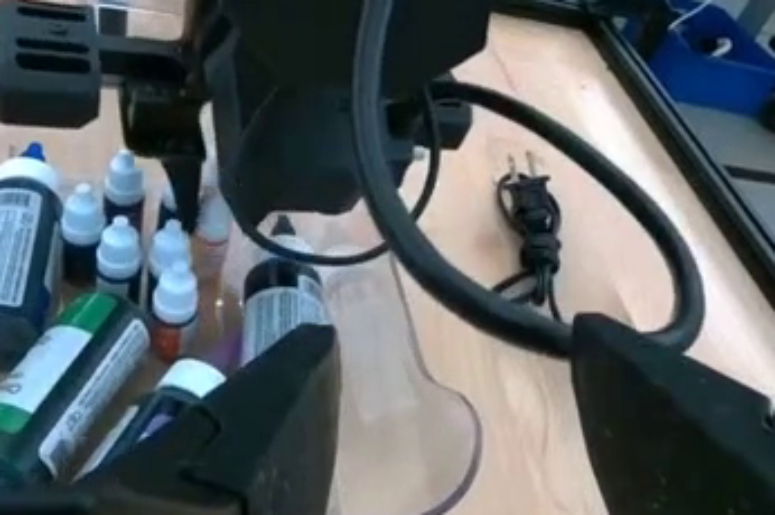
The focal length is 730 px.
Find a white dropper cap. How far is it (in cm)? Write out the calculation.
Location: (119, 254)
Edge pixels: (118, 218), (118, 278)
Apparent span = 278 - 218 = 60 px
Real span ≈ 2.5 cm
Distance from the camera = focal length * real span / apparent span = 730 * 2.5 / 60 = 30.4 cm
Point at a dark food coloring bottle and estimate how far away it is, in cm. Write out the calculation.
Location: (19, 439)
Edge pixels: (11, 374), (85, 436)
Apparent span = sqrt((85 - 11)^2 + (436 - 374)^2) = 97 px
Real span ≈ 3.2 cm
Distance from the camera = focal length * real span / apparent span = 730 * 3.2 / 97 = 24.1 cm
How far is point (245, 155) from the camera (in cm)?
21.0
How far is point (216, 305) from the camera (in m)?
0.328
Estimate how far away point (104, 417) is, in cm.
27.0
